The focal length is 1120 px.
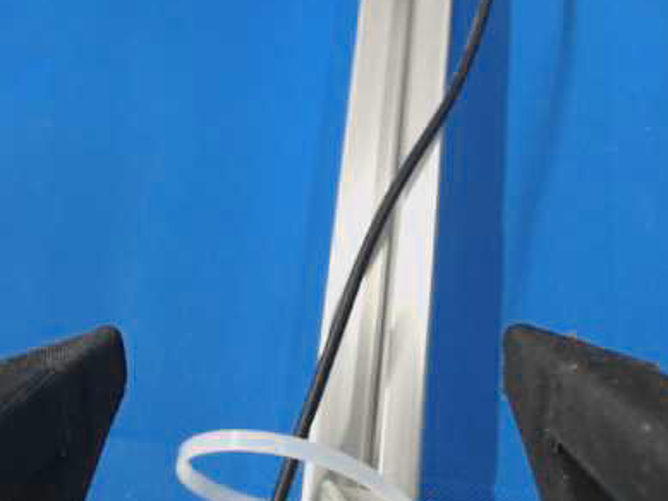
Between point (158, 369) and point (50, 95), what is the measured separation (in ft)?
0.362

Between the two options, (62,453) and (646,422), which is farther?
(62,453)

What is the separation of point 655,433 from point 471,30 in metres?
0.287

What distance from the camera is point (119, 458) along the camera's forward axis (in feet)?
1.010

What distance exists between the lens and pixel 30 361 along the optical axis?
131 millimetres

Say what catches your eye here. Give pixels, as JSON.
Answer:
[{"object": "wire", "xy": [375, 229]}]

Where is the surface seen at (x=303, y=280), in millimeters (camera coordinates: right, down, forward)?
(-9, 9, 339)

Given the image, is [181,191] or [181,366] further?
[181,191]

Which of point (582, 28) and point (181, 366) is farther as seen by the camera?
point (582, 28)

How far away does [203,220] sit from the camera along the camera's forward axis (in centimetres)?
35.0

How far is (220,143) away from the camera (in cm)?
36.5

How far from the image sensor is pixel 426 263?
31.0 cm

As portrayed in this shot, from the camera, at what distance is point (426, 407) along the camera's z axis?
31.6 cm

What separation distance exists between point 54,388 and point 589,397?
0.062 metres

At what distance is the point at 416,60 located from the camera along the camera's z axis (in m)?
0.356

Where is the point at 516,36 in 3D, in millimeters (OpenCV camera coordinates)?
(62, -73, 387)

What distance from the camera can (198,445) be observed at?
0.759 ft

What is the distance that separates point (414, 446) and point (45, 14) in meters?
0.211
